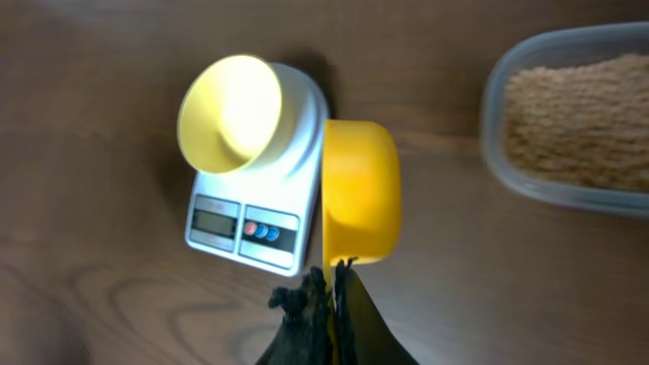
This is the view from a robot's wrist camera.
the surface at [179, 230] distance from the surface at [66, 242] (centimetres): 22.8
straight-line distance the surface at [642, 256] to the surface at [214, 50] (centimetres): 50.0
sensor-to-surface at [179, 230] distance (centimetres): 41.2
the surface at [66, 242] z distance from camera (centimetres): 49.6
